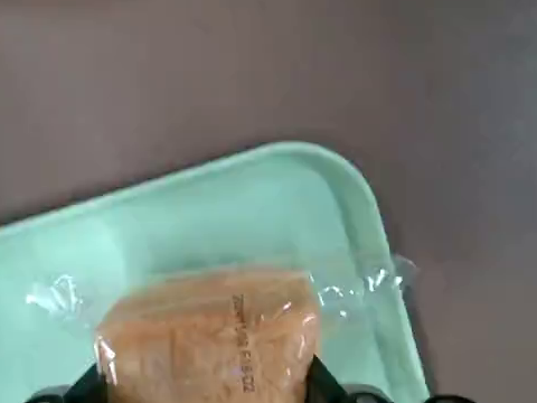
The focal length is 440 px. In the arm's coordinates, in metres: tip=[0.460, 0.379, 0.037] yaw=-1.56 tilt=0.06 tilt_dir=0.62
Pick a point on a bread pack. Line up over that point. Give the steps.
Bread pack: pixel (206, 355)
Going straight down, the gripper lands at: (214, 349)
Gap right in the picture ≈ -0.001 m
Gap up in the picture ≈ 0.007 m
Picture right, in the arm's axes = (cos(yaw), sin(yaw)) = (cos(-1.56), sin(-1.56)) = (0.011, -1.000)
Picture up, in the arm's axes = (-sin(yaw), cos(yaw)) = (1.000, 0.011)
Move = gap right × picture right + gap up × picture up = -0.001 × (0.011, -1.000) + 0.007 × (1.000, 0.011) = (0.007, 0.001) m
Target = tip + move = (0.460, 0.379) + (0.007, 0.001) = (0.467, 0.380) m
Length of the move = √(0.007² + 0.001²) = 0.007 m
Lined up to begin with (within 0.02 m)? 0.007 < 0.02, so yes
